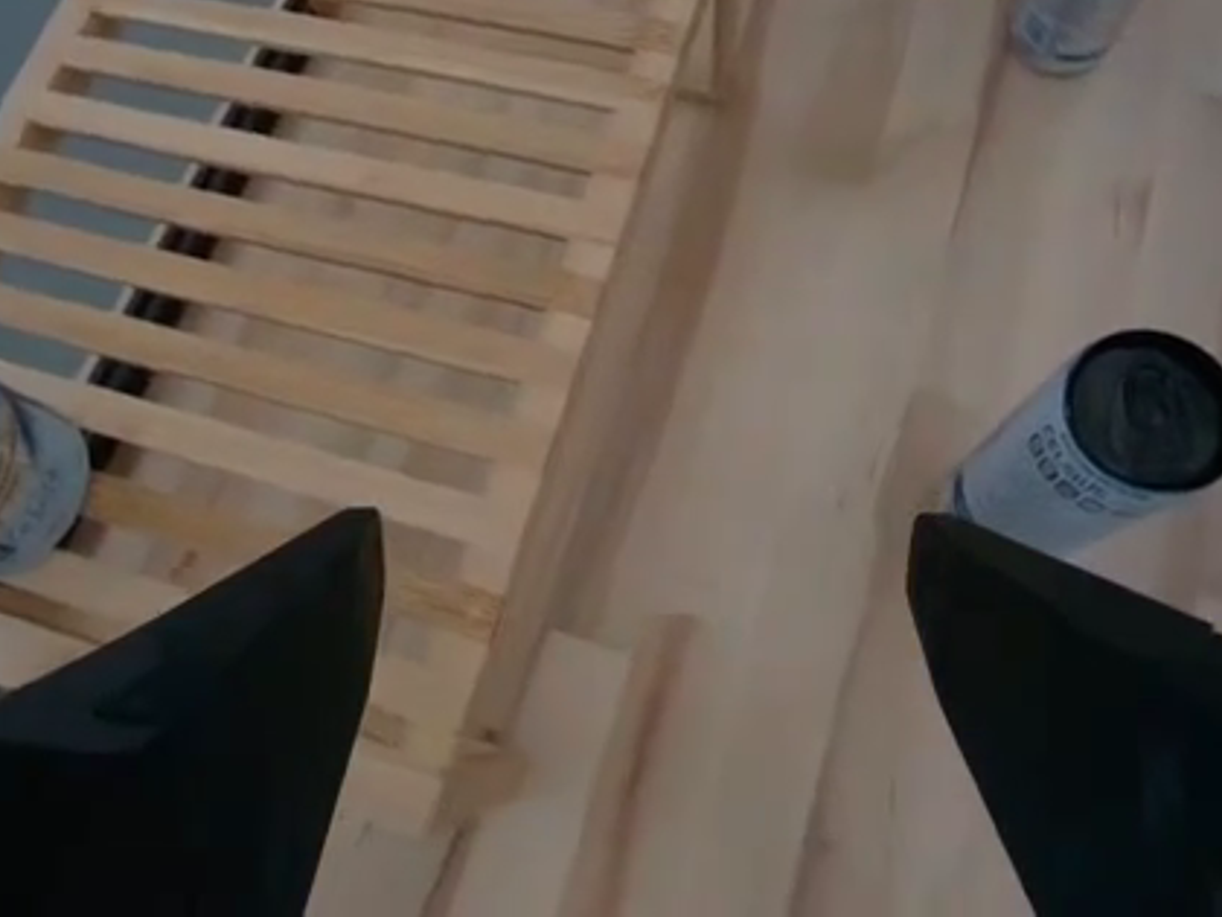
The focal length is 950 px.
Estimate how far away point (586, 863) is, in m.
0.408
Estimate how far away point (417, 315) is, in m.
0.318
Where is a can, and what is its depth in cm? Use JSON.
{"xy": [1124, 435], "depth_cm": 29.5}
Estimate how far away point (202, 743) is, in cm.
6.4
